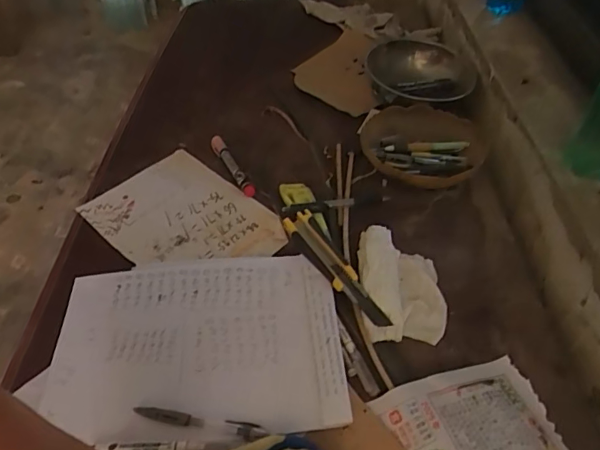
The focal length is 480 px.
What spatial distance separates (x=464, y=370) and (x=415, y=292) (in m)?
0.104

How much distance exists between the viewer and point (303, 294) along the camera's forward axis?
551 millimetres

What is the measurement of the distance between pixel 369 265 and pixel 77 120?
1.584 m

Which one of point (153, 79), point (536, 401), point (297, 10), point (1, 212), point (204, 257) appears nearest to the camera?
point (536, 401)

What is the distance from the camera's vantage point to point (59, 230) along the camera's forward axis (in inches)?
55.13

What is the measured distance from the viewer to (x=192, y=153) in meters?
0.748

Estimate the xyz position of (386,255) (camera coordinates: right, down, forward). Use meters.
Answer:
(0.103, 0.036, 0.569)

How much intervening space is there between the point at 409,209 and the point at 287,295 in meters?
0.217

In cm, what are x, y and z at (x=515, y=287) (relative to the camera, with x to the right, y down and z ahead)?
(25.6, 7.5, 57.1)

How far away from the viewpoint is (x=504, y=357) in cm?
50.2

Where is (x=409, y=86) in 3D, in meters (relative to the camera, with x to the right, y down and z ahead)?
(0.190, -0.240, 0.834)

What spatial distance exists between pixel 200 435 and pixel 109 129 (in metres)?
1.490

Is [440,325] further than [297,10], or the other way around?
[297,10]

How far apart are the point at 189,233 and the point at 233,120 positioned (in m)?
0.233

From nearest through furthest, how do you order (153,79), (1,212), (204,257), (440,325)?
1. (440,325)
2. (204,257)
3. (153,79)
4. (1,212)

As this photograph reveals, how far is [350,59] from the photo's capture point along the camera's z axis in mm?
933

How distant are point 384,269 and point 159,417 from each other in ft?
0.927

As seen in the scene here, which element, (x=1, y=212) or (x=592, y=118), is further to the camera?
(x=1, y=212)

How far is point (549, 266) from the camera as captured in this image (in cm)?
57.0

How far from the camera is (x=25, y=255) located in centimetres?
139.7

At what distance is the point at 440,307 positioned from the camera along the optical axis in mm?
544

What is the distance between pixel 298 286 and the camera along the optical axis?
1.843 feet
